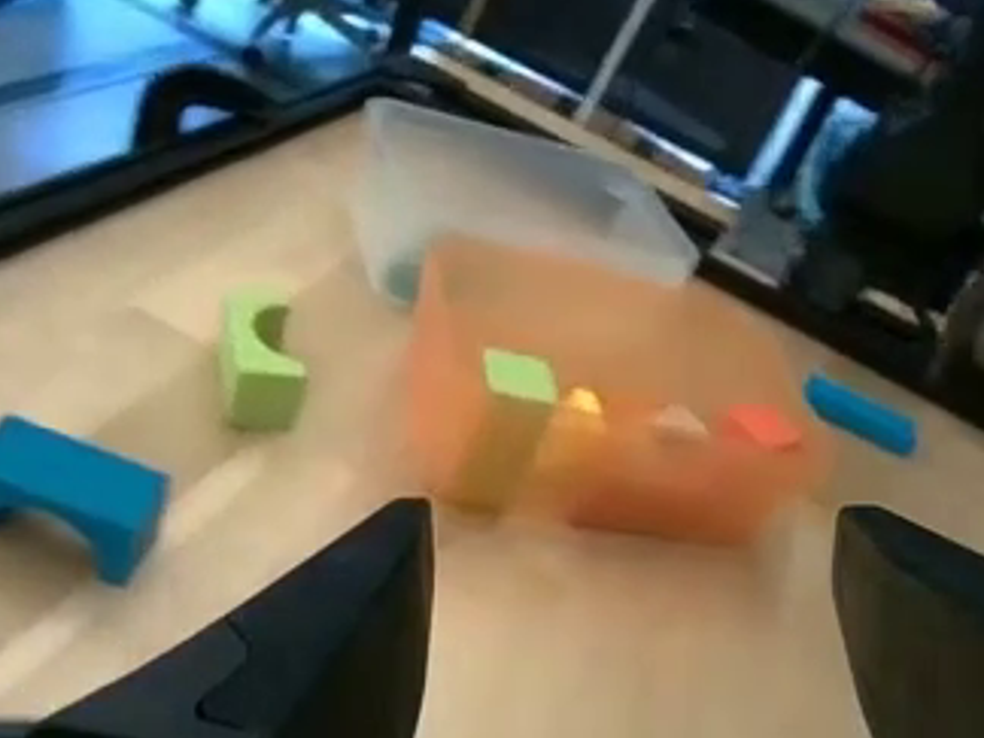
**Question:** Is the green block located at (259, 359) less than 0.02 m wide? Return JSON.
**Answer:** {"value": false}

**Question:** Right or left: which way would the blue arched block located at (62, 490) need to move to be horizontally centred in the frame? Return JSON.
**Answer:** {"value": "right"}

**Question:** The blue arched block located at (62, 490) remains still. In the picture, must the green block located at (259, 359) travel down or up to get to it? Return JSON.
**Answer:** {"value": "down"}

